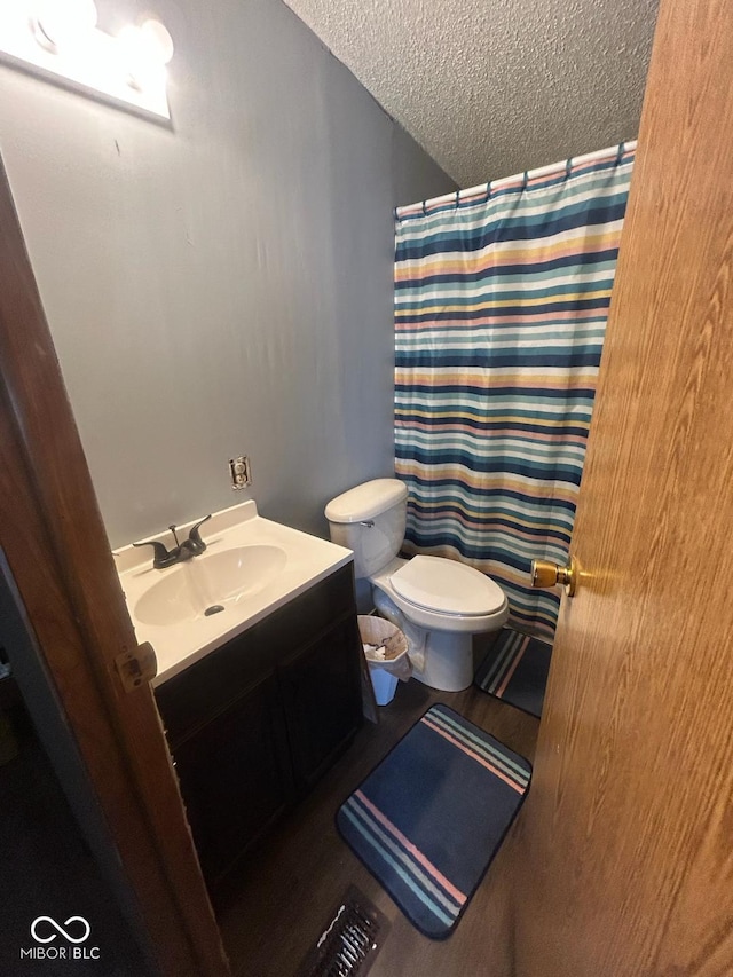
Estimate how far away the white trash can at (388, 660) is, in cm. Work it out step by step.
Edge pixels: (370, 614), (387, 705)
Actual size ≈ 37.1 cm
Apparent size = √((387 − 370)² + (705 − 614)²) = 93 px
Focal length ≈ 400 px
Distance from the camera = focal length × actual size ÷ apparent size = 400 × 37.1 ÷ 93 = 159.6 cm
